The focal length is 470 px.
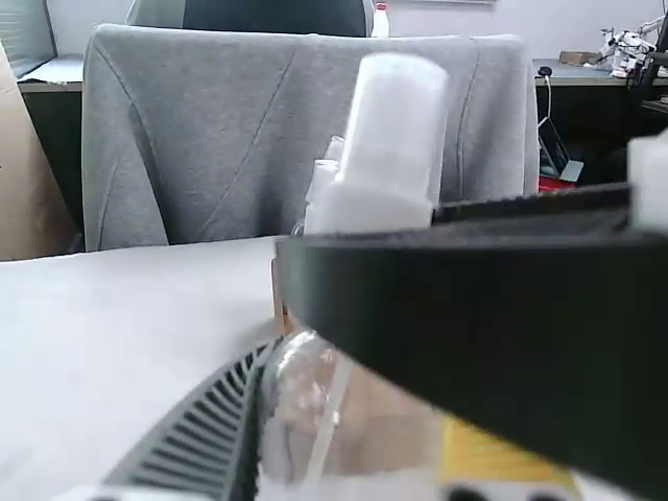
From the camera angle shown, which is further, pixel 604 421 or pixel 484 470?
pixel 484 470

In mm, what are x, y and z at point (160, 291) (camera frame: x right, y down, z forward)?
(-143, 34, 387)

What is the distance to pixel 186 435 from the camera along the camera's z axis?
0.084 metres

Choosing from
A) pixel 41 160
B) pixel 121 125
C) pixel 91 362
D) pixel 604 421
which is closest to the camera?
pixel 604 421

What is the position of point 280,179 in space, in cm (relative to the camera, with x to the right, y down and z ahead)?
(-5.8, -7.5, 49.6)

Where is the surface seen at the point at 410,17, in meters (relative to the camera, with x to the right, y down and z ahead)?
(0.333, -1.027, 2.085)

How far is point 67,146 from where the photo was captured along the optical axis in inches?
60.72

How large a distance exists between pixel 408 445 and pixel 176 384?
0.758 feet

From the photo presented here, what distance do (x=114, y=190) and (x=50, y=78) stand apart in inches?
53.63

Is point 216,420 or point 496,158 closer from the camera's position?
point 216,420

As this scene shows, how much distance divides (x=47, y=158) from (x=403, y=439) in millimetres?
1759

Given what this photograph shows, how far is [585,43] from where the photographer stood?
230.9cm

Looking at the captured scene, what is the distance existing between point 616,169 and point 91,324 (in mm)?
1715

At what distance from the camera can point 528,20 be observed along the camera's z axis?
7.275ft

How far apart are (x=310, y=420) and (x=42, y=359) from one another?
289mm

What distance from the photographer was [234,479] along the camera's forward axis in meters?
0.077

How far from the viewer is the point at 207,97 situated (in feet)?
1.454

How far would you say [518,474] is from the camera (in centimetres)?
7.7

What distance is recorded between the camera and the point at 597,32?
2.309 metres

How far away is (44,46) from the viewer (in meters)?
1.862

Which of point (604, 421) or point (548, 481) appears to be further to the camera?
point (548, 481)

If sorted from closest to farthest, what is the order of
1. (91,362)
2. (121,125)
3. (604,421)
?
(604,421) < (91,362) < (121,125)

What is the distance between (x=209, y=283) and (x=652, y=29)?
207.9 cm
